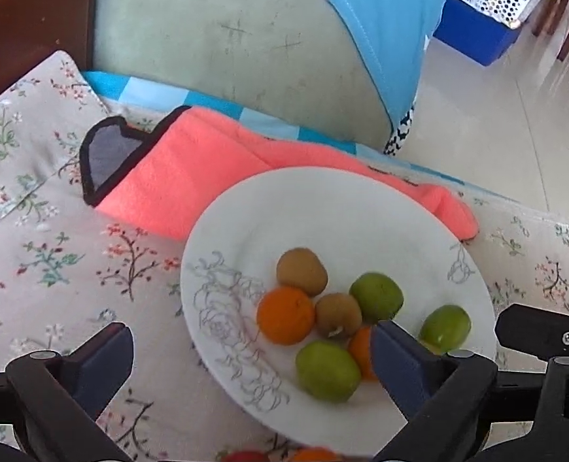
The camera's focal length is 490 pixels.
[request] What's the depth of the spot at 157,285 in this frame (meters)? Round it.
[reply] 0.28 meters
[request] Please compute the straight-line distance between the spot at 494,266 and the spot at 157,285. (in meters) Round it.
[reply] 0.26 meters
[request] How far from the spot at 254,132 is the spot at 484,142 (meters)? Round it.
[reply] 1.02 meters
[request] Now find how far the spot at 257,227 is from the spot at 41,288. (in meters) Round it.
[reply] 0.14 meters
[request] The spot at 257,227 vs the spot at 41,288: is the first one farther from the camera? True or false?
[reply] true
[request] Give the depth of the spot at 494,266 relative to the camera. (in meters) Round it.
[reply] 0.37 meters
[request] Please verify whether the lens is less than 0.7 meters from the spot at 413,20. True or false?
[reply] true
